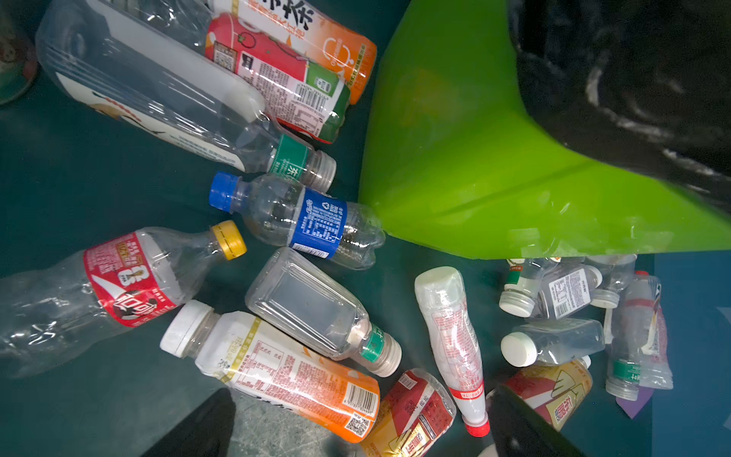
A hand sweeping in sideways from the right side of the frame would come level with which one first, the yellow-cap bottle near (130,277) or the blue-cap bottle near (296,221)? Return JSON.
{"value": "the blue-cap bottle"}

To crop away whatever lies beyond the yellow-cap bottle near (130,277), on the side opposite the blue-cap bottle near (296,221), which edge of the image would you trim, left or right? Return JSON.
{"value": "left"}

